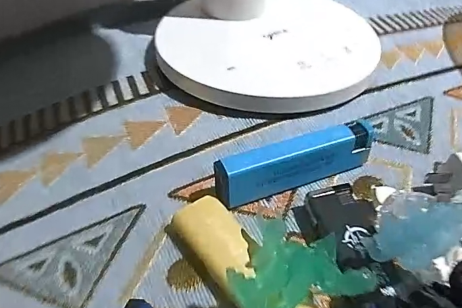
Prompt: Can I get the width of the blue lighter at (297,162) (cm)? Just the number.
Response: 2.4

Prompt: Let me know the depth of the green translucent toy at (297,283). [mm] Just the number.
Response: 146

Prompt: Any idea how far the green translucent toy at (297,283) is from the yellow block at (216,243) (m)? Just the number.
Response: 0.039

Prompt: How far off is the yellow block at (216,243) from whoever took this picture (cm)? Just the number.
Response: 16.7

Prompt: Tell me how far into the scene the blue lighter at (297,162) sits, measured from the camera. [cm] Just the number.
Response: 18.7

